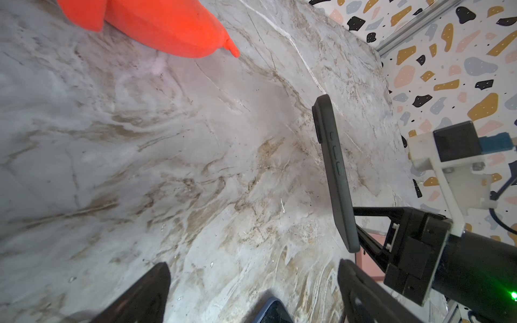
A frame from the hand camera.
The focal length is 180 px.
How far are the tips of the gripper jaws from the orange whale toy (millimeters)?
197 millimetres
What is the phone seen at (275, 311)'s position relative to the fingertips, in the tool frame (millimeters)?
right 24 millimetres, down 127 millimetres, forward 50 millimetres
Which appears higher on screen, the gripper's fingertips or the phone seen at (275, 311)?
the gripper's fingertips
